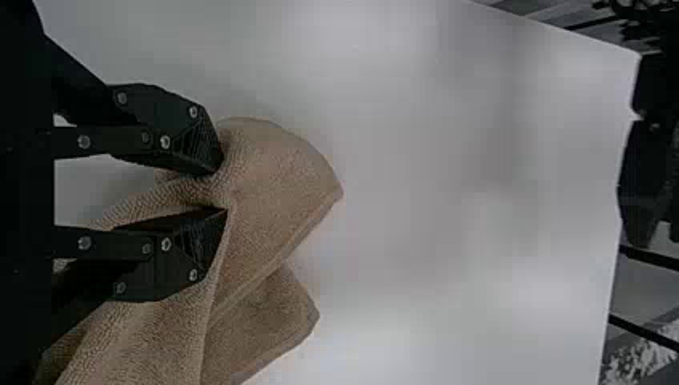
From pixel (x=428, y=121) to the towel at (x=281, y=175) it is 0.156m.
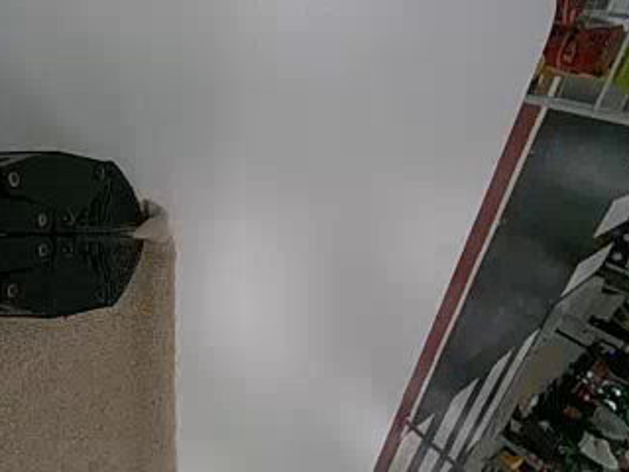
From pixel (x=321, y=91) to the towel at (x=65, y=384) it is 0.209m.
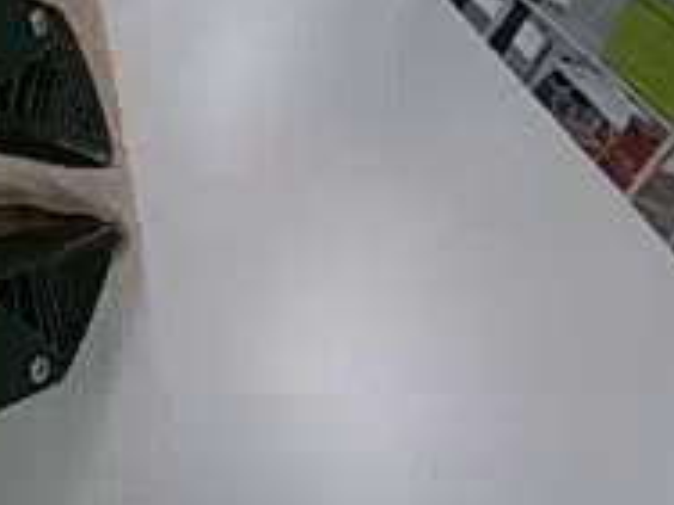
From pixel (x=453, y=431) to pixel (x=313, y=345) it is 0.057m.
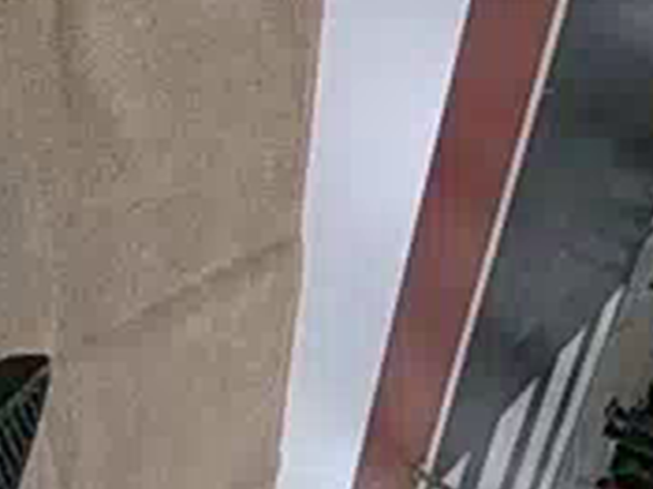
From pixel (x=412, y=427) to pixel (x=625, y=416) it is 5.258m.
